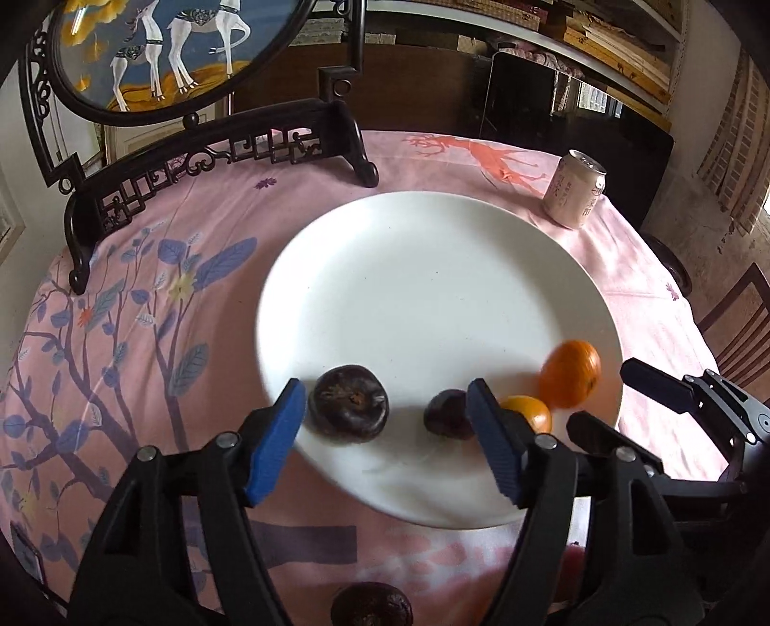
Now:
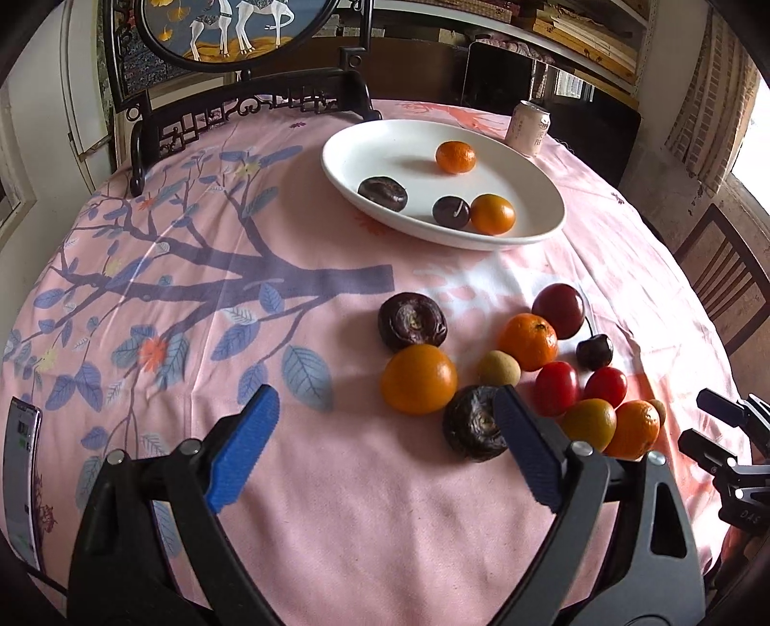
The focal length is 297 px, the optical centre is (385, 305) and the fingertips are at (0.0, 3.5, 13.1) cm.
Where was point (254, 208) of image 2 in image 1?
[181, 381]
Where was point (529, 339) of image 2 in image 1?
out of view
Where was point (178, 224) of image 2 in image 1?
[107, 378]
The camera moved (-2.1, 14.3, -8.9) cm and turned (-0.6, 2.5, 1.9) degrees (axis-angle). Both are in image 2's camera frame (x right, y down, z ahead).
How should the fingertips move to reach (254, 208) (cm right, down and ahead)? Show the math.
In image 1: (181, 381)
Lens distortion: too large to triangulate
Depth ≈ 24.4 cm
Right of the camera ≈ -12.1 cm
Down from the camera ≈ -8.9 cm
Offset = (right, down, depth) - fingertips = (-12.1, -8.9, 24.4) - (0.0, 3.5, 13.1) = (-12.1, -12.4, 11.3) cm
If I closed now, would that point be between the fingertips? no
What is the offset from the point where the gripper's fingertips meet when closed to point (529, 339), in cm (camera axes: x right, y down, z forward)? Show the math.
In image 1: out of view, so can't triangulate
Depth ≈ 15.8 cm
Right of the camera ≈ 8.4 cm
Down from the camera ≈ 2.0 cm
Offset = (right, down, depth) - fingertips = (8.4, 2.0, 15.8) - (0.0, 3.5, 13.1) = (8.4, -1.5, 2.7) cm
If I closed now, would that point be between the fingertips? no
